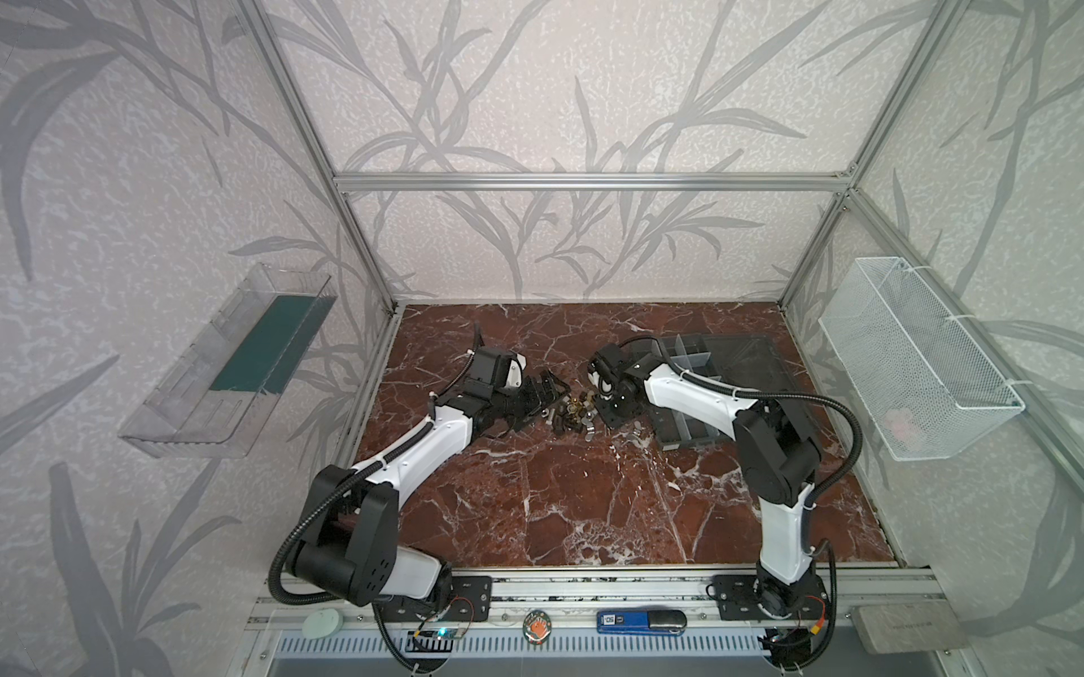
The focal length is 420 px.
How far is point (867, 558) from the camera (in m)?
0.804
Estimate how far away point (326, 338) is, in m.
0.979
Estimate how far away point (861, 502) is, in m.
0.872
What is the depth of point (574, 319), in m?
1.203
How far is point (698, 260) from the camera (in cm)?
118.1
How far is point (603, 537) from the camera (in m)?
0.826
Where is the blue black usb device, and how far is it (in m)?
(630, 623), 0.693 m
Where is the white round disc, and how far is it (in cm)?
(326, 622), 71.1 cm
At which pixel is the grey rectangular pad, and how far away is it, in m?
(908, 627), 0.698 m
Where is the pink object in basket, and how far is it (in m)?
(899, 422), 0.764 m
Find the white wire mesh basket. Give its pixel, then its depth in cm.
(928, 382), 64.3 cm
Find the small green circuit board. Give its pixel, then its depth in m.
(445, 633), 0.720 m
